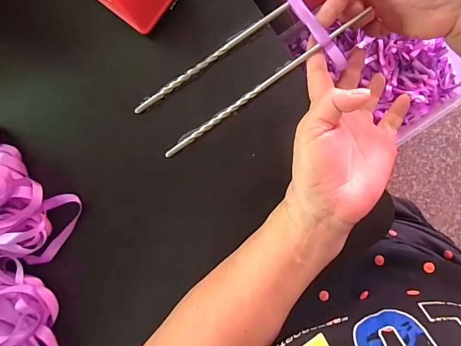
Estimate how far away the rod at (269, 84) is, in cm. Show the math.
Edges: (164, 157), (371, 9)
True size ≈ 22.8 cm
Apparent size = √((371 - 164)² + (157 - 9)²) = 254 px
Focal length ≈ 340 px
Depth = focal length · true size / apparent size = 340 · 22.8 / 254 = 30.5 cm
